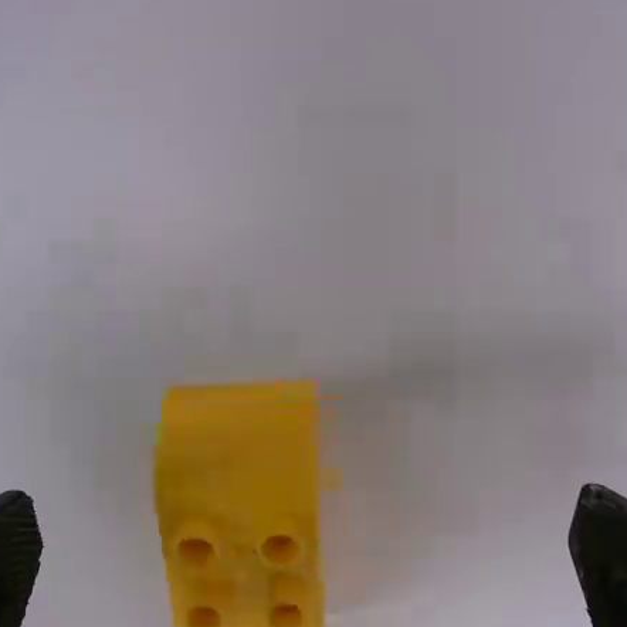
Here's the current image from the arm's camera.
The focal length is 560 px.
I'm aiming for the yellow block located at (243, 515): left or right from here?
Left

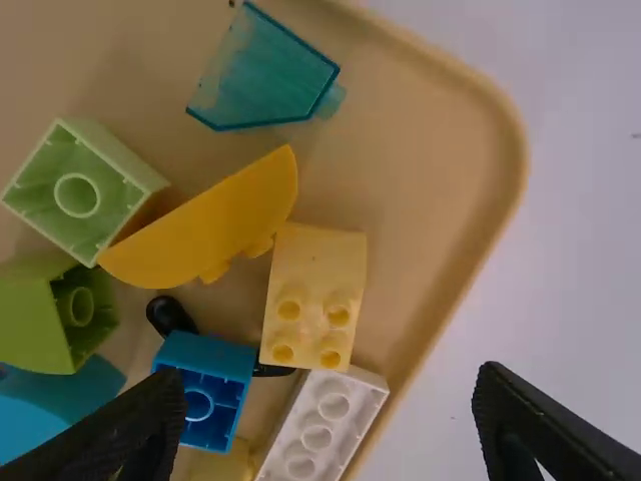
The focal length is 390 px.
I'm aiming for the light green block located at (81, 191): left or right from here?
Left

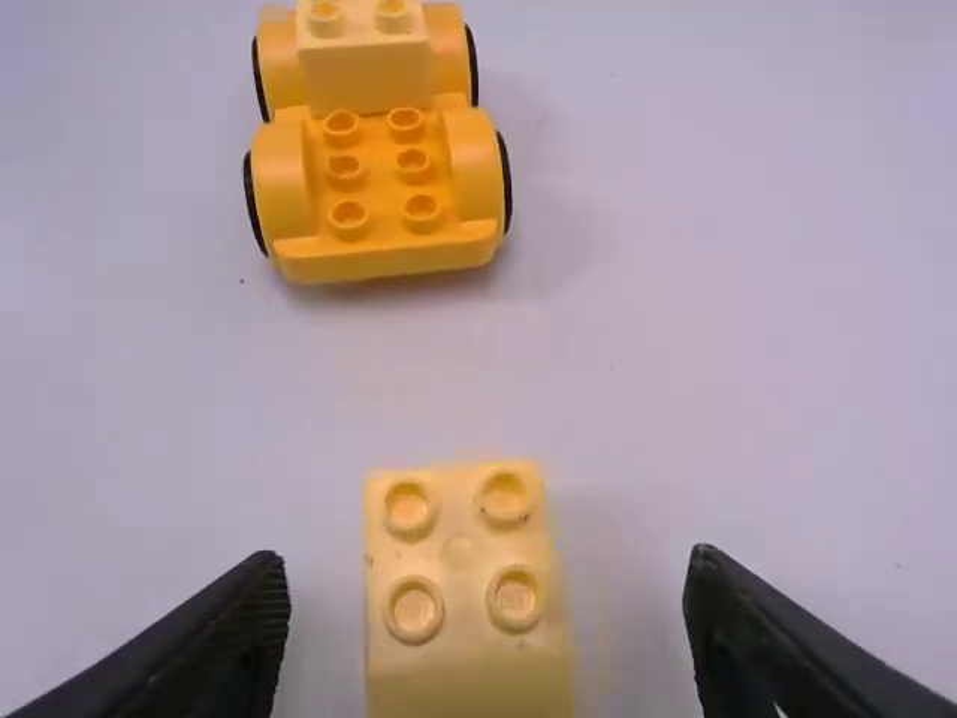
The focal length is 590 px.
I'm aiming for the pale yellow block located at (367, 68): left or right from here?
Left

